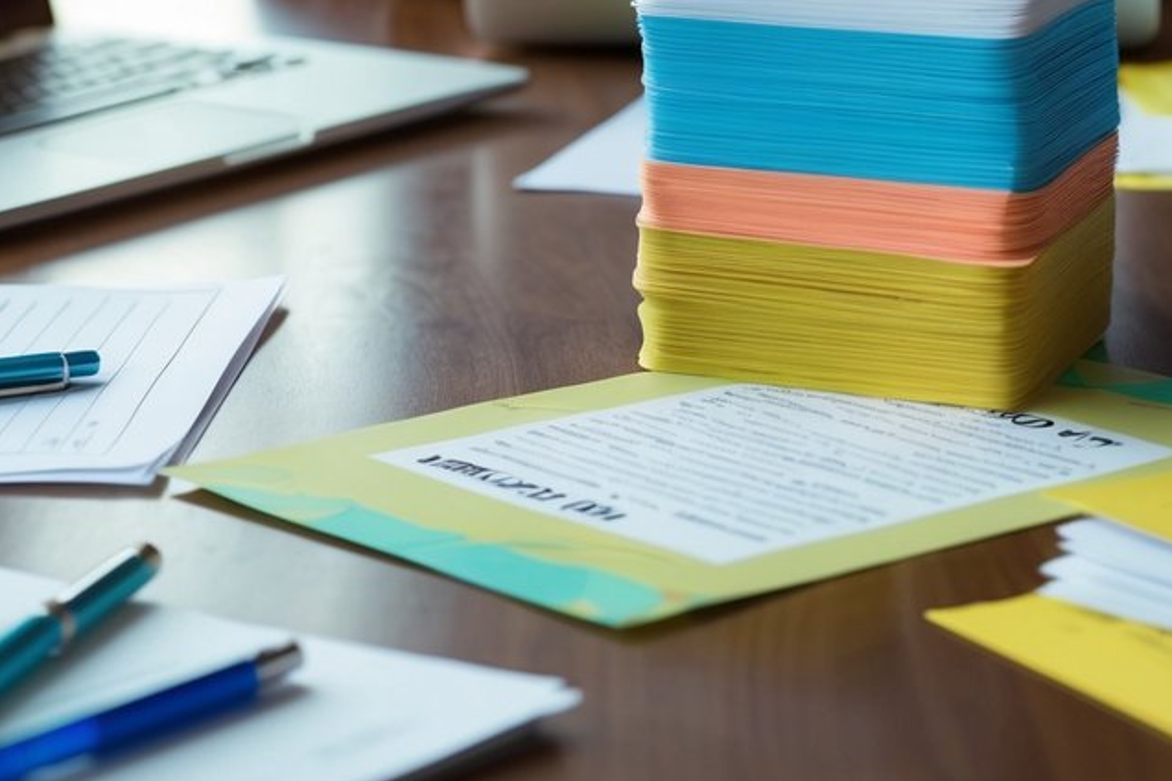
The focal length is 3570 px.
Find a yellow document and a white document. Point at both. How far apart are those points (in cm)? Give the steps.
Yellow document: pixel (728, 477), depth ≈ 93.9 cm
White document: pixel (765, 465), depth ≈ 94.8 cm
Gap across the image ≈ 1.0 cm
Depth gap = 94.8 - 93.9 = 0.9 cm
Straight-line distance = √(gap across the image² + depth gap²) = √(1.0² + 0.9²) = 1.3 cm
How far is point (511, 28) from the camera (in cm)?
141.9
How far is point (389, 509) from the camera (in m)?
0.925
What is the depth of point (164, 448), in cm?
96.0
